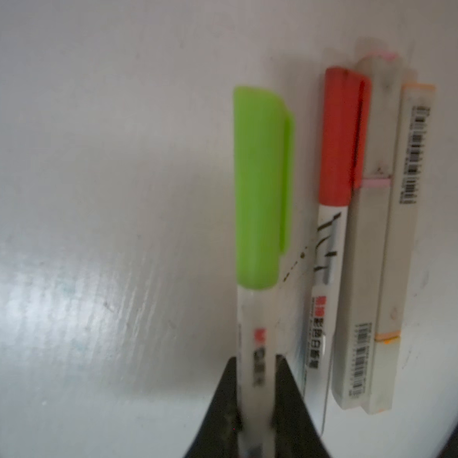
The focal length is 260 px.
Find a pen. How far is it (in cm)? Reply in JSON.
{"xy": [346, 85], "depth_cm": 8.2}
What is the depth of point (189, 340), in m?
0.095
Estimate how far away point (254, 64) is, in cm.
8.1
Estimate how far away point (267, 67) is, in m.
0.082
